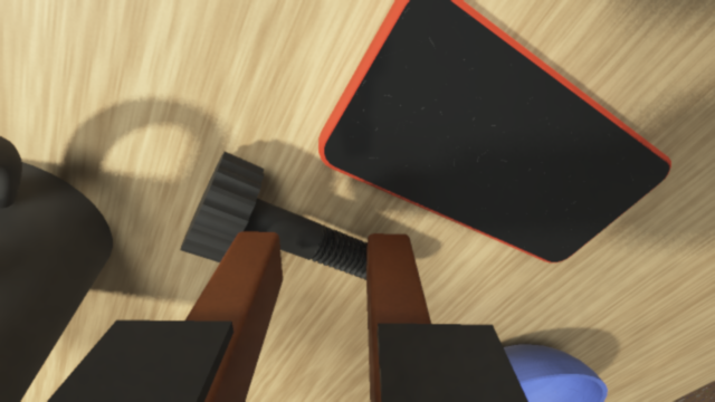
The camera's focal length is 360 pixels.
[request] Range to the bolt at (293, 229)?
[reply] roughly 13.4 cm
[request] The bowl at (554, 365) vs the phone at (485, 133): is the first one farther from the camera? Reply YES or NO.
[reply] YES
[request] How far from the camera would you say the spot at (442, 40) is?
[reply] roughly 11.5 cm
